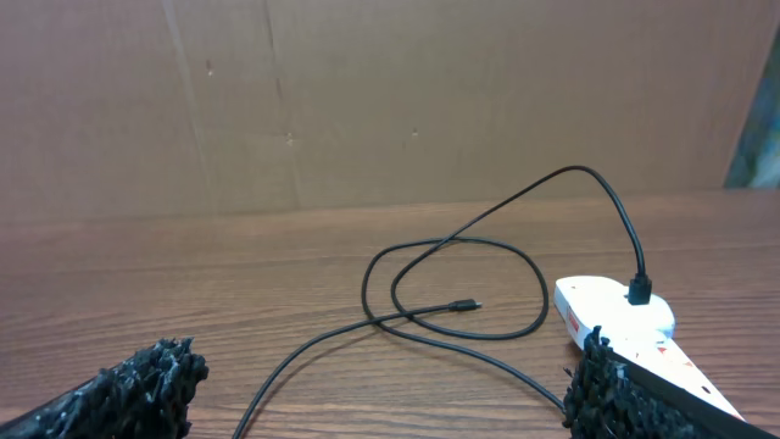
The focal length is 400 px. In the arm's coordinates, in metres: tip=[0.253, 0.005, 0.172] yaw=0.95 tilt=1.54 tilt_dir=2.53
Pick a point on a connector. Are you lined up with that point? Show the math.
Connector: at (640, 287)
Where the gripper would land if it went straight down: below the picture
Gap right in the picture ≈ 0.177 m
Gap up in the picture ≈ 0.168 m
Picture right, in the arm's axes = (cos(yaw), sin(yaw)) = (cos(0.95), sin(0.95)) = (0.582, 0.813)
Picture up, in the arm's axes = (-sin(yaw), cos(yaw)) = (-0.813, 0.582)
Move = gap right · picture right + gap up · picture up = 0.177 · (0.582, 0.813) + 0.168 · (-0.813, 0.582) = (-0.034, 0.242) m
New position = tip + move = (0.253, 0.005) + (-0.034, 0.242) = (0.219, 0.247) m
Length of the move = √((-0.034)² + 0.242²) = 0.244 m
Lined up (within 0.02 m)? 0.244 ≥ 0.02, so no
